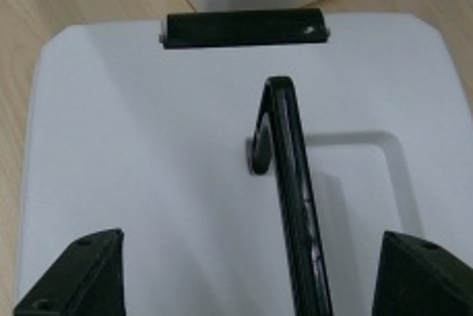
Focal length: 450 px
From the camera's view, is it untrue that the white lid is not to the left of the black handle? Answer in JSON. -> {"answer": "yes"}
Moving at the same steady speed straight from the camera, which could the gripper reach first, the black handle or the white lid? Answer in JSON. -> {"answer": "the black handle"}
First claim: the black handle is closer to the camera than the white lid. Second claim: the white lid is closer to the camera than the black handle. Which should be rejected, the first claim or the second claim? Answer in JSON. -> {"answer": "the second claim"}
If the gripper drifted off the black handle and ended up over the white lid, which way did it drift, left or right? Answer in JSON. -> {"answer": "left"}
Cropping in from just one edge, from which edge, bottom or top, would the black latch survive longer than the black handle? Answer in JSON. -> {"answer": "bottom"}
